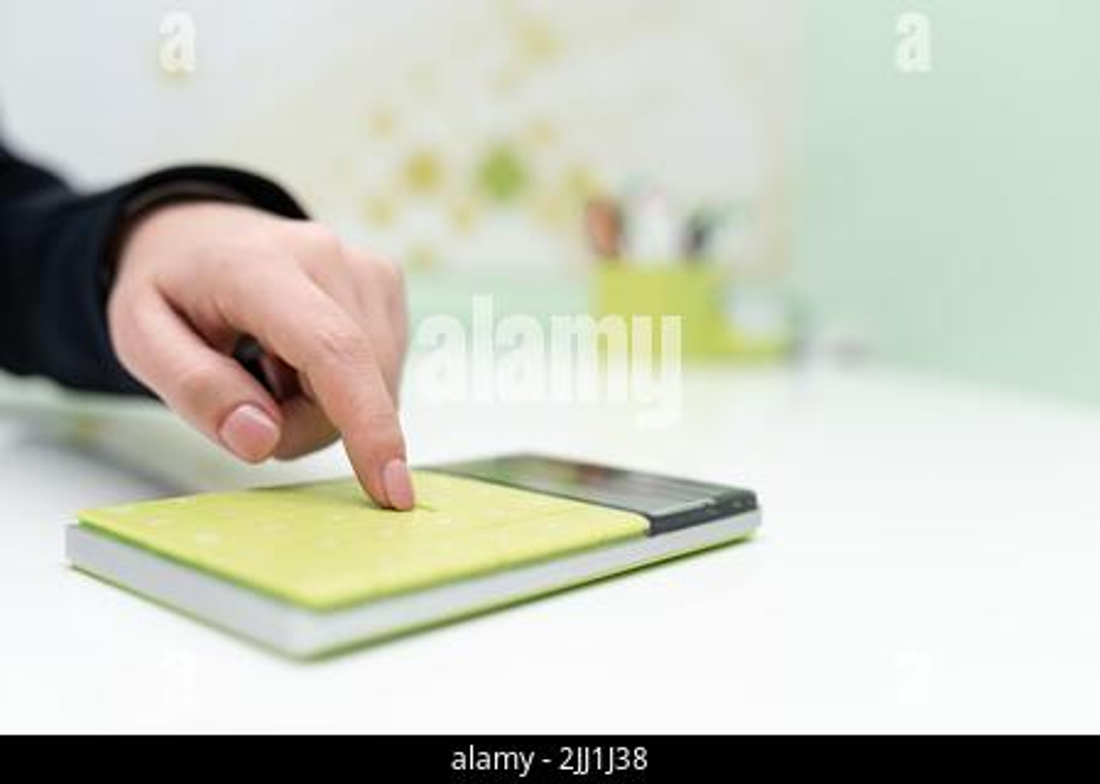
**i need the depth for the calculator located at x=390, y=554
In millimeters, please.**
328 millimeters or so.

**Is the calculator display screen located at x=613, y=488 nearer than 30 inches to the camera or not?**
Yes.

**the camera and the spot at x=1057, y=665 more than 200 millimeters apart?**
Yes.

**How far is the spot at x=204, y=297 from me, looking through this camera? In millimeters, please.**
Roughly 426 millimeters from the viewpoint.

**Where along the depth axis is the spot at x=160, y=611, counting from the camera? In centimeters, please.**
It's 33.5 centimeters away.

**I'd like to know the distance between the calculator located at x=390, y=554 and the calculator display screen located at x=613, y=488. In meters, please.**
It's about 0.088 meters.

